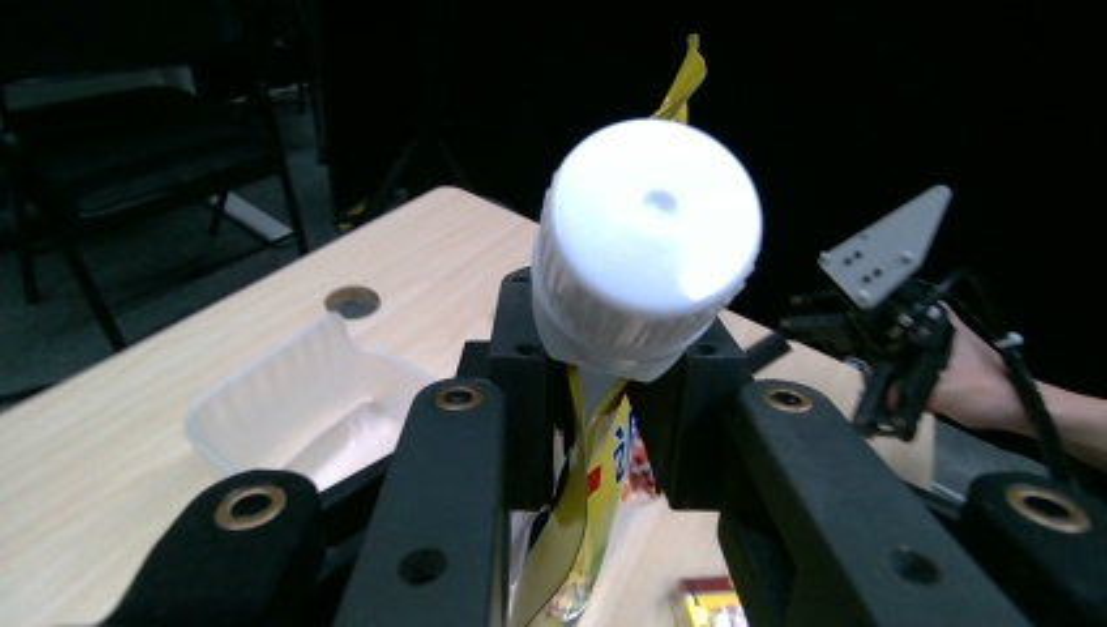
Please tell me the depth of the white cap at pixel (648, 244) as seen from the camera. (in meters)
About 0.065 m.
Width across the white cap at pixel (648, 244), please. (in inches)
Something like 1.0 in.
